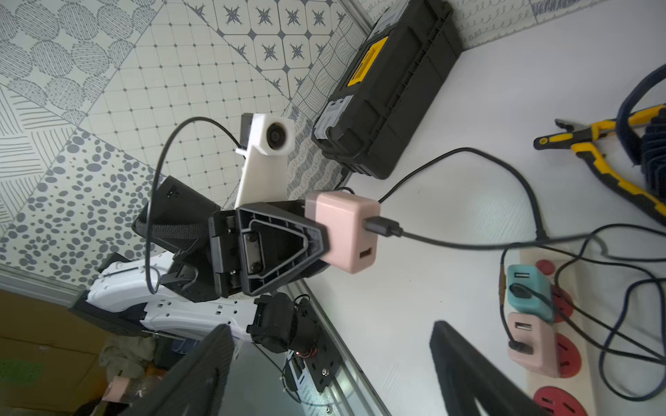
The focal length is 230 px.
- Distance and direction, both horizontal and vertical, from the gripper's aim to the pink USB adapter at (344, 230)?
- 0.007m to the right, 0.018m up.
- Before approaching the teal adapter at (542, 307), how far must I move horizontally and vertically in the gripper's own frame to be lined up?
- 0.200m to the right, 0.093m down.
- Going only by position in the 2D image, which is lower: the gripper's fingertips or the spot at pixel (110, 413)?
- The spot at pixel (110, 413).
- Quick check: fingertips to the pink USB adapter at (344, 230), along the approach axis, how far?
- 0.047m.
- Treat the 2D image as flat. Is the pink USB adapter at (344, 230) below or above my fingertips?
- Above.
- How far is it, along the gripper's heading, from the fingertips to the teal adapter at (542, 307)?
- 0.095m.
